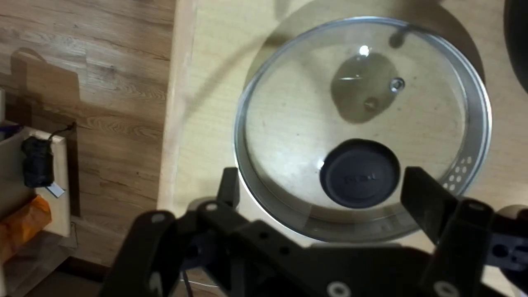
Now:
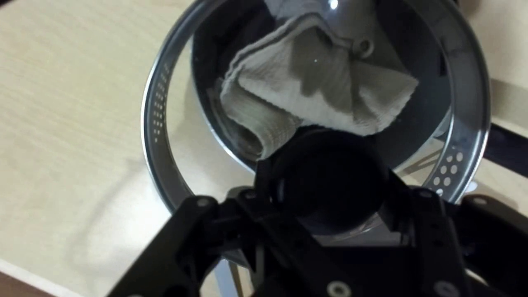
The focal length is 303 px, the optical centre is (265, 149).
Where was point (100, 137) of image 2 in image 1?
hidden
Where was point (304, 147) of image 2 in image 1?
moved
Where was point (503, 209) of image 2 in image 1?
on the gripper
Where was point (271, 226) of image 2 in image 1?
on the gripper
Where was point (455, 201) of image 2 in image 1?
moved
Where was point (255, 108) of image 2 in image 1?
out of view
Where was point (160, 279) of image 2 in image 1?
on the gripper
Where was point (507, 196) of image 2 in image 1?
out of view
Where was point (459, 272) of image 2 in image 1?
on the gripper
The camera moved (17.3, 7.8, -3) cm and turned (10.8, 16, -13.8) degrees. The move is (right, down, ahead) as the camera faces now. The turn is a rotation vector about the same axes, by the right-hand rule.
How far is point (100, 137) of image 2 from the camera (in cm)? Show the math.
Same point in image 1: hidden, so can't triangulate
Depth ≈ 32.0 cm
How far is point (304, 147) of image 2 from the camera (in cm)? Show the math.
Same point in image 1: it moved, so can't triangulate
Depth ≈ 13.0 cm
